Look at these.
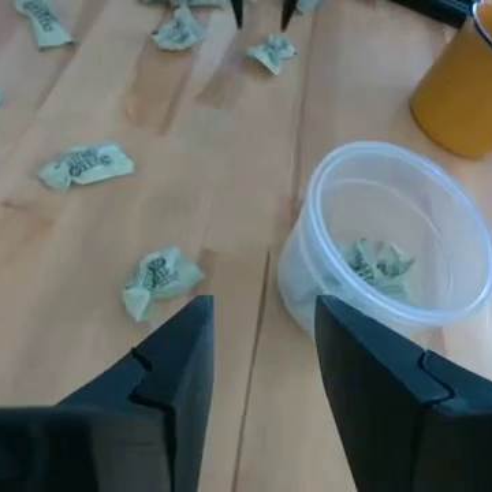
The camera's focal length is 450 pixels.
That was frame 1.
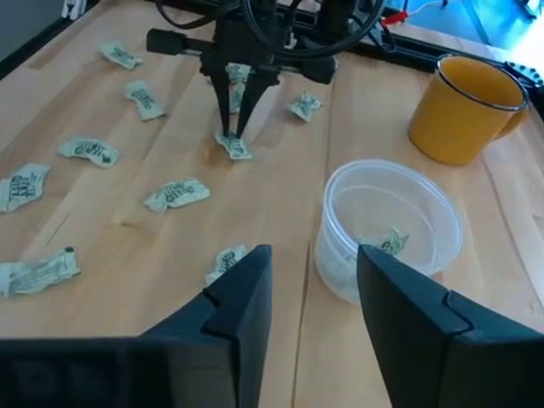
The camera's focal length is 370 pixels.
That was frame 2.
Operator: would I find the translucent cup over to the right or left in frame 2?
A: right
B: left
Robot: A
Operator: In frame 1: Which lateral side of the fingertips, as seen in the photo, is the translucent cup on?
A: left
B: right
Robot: B
